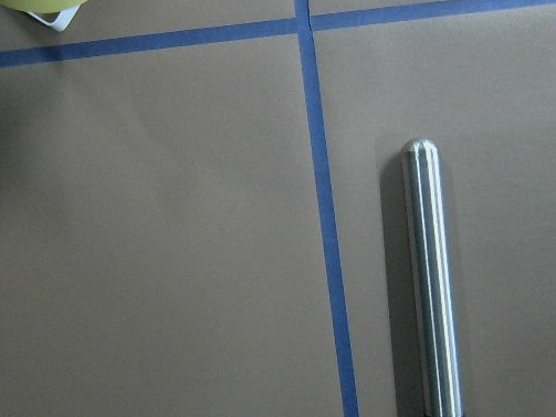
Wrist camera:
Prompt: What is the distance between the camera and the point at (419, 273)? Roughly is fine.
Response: 32 centimetres

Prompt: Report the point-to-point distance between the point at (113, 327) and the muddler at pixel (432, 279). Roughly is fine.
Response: 20 centimetres

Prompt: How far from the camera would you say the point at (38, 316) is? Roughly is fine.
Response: 33 centimetres

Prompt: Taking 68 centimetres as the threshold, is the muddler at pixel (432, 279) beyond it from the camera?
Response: no

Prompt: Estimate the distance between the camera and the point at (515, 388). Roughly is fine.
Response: 34 centimetres

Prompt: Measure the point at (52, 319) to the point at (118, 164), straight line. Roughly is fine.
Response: 11 centimetres

